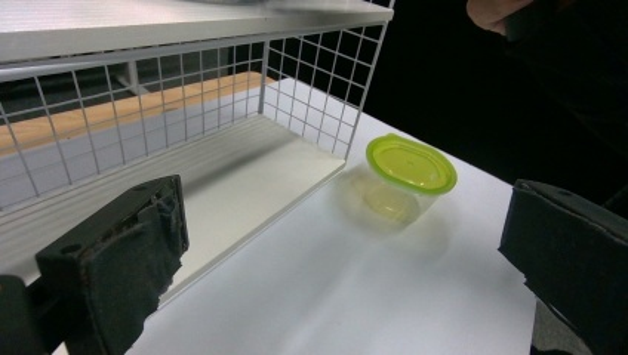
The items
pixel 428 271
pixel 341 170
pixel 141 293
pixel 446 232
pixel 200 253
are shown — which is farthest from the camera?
pixel 341 170

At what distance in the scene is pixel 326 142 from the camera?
0.469 m

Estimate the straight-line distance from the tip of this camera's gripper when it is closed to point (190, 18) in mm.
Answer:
113

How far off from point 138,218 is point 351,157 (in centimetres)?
40.1

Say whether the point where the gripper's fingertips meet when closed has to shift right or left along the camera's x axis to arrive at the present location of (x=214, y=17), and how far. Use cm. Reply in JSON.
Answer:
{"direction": "left", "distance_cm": 6.0}

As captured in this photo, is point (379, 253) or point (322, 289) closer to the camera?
point (322, 289)

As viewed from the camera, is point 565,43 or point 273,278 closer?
point 565,43

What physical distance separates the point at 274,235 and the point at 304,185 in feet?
0.243

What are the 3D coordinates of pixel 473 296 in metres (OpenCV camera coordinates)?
(0.152, 0.114, 0.306)

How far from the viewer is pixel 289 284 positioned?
278 mm

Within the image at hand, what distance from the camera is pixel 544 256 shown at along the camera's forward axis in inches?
2.99

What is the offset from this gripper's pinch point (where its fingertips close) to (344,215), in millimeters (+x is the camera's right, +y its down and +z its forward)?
(24, 34, 247)

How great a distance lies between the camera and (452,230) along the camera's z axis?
377 mm

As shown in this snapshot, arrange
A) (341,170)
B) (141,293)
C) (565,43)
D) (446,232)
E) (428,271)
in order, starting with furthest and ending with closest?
(341,170) → (446,232) → (428,271) → (565,43) → (141,293)

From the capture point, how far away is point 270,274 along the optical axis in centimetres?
28.3

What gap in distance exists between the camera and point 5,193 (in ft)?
0.948

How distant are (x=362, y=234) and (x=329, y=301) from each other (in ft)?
0.298

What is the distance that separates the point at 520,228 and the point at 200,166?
32.8 centimetres

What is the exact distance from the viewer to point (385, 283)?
0.299 meters

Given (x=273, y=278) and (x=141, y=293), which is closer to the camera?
(x=141, y=293)

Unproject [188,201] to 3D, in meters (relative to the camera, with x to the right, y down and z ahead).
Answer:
(-0.121, 0.023, 0.311)

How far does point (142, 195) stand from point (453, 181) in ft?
1.085

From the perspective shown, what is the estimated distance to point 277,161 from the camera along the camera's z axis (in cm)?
39.1

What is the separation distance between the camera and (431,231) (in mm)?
368

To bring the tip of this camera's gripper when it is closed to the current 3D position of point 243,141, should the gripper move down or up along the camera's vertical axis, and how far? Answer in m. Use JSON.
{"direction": "up", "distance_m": 0.054}

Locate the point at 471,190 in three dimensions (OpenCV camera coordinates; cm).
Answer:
(22.2, 1.7, 45.2)
